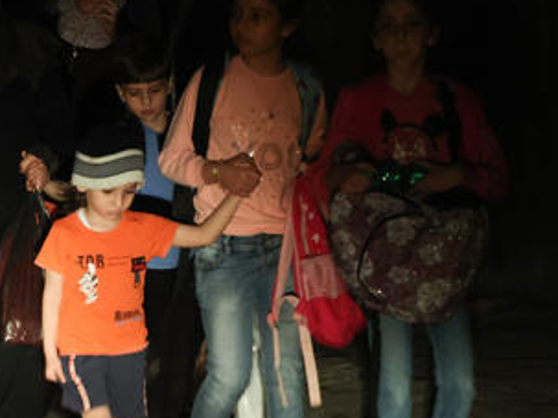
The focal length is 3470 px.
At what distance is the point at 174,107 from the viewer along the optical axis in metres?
13.9

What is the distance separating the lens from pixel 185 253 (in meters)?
13.2

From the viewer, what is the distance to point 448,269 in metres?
11.2

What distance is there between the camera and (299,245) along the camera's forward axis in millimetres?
11866

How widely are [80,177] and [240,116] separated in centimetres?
76

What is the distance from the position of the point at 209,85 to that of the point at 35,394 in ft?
5.83

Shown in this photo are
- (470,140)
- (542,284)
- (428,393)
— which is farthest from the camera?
(542,284)

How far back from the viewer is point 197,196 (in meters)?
12.3

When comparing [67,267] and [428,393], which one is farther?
[428,393]

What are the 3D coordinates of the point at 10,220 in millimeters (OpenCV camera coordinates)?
(-1003, 41, 12946)

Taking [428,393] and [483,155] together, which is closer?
[483,155]

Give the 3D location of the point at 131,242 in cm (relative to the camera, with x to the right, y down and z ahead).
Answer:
(-50, 11, 1170)

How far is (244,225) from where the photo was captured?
11975mm

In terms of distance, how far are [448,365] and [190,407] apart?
9.12 ft

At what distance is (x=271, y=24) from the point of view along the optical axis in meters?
11.9

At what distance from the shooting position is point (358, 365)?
1784 cm

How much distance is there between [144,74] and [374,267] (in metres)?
1.85

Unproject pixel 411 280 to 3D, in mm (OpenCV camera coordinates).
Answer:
(424, 230, 11155)

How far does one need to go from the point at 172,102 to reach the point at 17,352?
1307 mm

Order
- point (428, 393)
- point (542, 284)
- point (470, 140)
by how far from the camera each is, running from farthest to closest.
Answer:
point (542, 284), point (428, 393), point (470, 140)

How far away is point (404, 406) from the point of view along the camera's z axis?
11580mm

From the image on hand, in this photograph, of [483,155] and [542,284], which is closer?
[483,155]

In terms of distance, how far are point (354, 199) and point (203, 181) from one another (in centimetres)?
64
